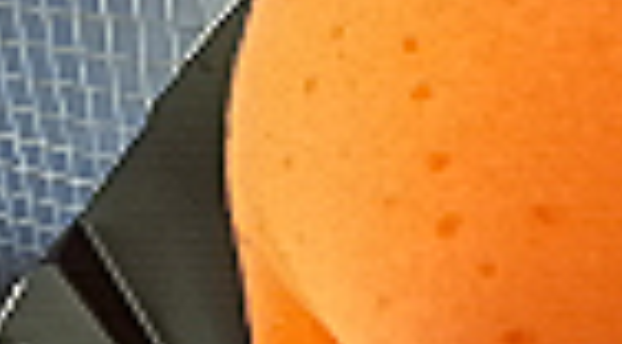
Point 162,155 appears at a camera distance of 0.494 m.
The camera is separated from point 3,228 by 1.022 m.
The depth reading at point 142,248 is 0.545 m.
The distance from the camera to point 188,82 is 0.396 m.
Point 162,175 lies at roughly 0.499 m from the camera.
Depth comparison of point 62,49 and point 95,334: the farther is point 62,49.
